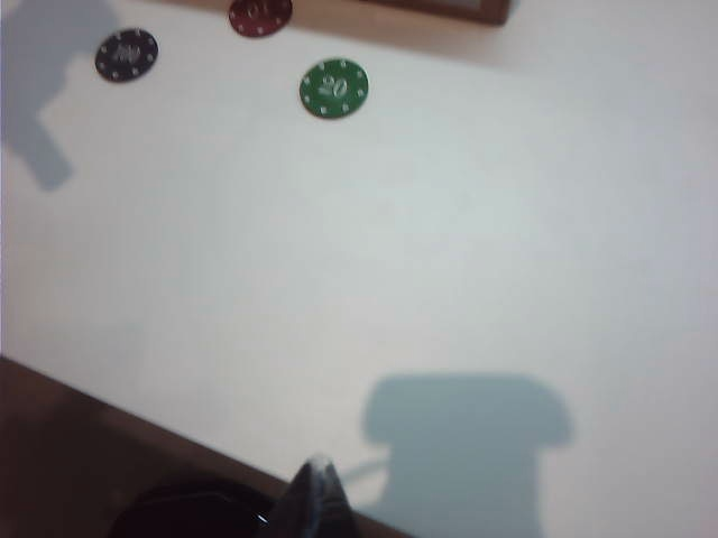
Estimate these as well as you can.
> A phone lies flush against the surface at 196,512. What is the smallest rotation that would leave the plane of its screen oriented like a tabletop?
1°
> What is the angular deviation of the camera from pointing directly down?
20°
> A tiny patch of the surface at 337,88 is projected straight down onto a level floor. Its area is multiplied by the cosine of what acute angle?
1°
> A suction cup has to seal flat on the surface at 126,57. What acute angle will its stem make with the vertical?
0°
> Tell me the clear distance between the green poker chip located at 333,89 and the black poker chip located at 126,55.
9.1 cm
